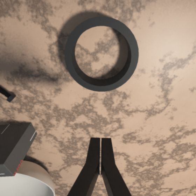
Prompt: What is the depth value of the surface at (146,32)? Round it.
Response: Somewhere near 17 cm.

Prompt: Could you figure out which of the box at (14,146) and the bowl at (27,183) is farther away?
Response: My answer is the bowl.

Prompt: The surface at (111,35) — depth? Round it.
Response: I'd estimate 17 cm.

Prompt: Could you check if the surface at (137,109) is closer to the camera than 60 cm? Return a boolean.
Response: True

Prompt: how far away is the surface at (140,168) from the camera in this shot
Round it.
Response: About 34 cm from the camera.

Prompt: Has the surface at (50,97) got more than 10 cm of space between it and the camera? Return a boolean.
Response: True

